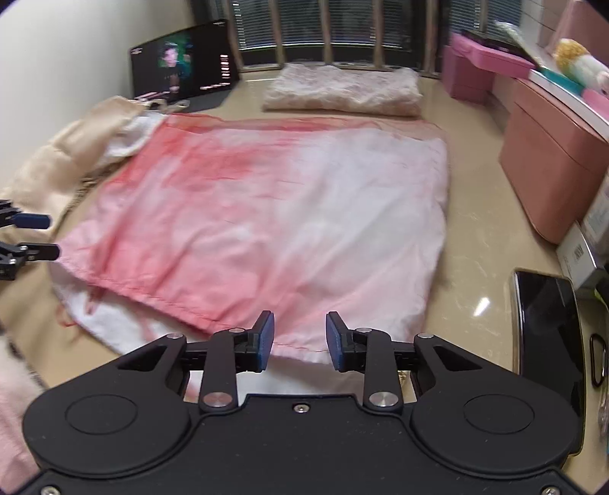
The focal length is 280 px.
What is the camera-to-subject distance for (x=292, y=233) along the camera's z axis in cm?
25.6

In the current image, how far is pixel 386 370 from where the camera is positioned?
0.067 metres

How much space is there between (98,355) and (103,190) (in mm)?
251

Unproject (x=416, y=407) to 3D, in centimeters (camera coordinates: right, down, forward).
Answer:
(2.5, 3.4, 5.0)

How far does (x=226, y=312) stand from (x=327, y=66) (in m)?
0.553

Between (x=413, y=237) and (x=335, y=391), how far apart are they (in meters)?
0.143

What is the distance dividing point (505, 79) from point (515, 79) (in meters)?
0.038

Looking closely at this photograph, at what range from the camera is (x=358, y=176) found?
0.293m

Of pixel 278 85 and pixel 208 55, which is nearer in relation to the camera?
pixel 278 85

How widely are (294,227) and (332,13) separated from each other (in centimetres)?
68.1

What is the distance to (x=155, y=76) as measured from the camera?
1.840 feet

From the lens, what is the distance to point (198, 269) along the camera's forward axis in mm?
235

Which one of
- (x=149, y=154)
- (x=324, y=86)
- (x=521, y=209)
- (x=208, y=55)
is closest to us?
(x=521, y=209)

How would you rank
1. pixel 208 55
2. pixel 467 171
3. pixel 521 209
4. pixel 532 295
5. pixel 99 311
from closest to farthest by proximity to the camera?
pixel 532 295 → pixel 99 311 → pixel 521 209 → pixel 467 171 → pixel 208 55

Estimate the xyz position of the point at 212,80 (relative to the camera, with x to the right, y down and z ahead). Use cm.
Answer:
(-20.8, -39.8, 57.0)

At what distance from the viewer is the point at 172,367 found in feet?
0.223

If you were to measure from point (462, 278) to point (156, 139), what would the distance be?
46.0 centimetres

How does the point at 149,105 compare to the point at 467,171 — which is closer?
the point at 467,171

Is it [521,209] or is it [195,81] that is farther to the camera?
[195,81]

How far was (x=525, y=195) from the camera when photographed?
0.244 meters

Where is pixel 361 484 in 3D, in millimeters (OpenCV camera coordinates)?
(10, 38, 33)

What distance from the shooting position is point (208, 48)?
0.530 m

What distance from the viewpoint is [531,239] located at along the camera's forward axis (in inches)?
8.86
